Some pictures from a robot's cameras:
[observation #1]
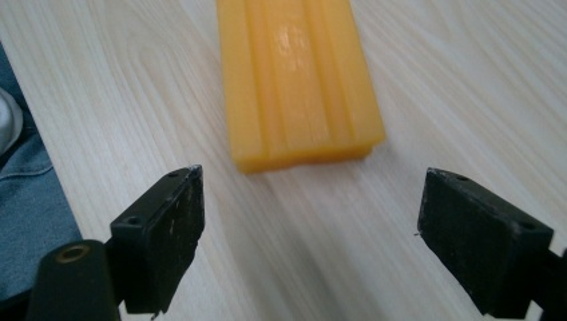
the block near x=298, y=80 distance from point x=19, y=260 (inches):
9.7
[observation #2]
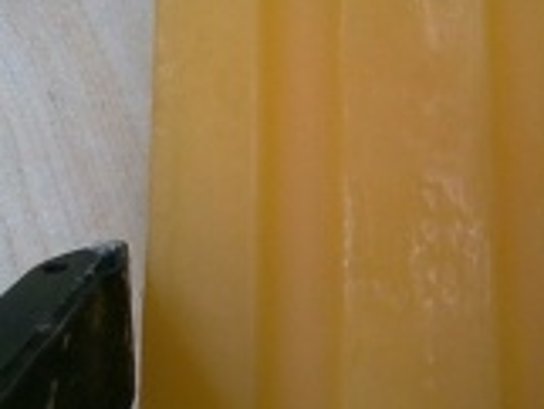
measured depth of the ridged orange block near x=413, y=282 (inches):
3.1
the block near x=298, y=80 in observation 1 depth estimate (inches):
5.6
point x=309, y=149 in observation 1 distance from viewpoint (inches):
5.3
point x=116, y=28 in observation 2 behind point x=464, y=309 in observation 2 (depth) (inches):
2.4
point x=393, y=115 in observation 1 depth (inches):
6.5
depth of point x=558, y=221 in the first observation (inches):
5.8
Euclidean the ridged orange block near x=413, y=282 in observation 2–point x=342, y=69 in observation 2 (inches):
1.4
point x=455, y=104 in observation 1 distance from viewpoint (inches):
6.6
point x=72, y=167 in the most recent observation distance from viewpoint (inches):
5.3
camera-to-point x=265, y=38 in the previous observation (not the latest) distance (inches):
5.8
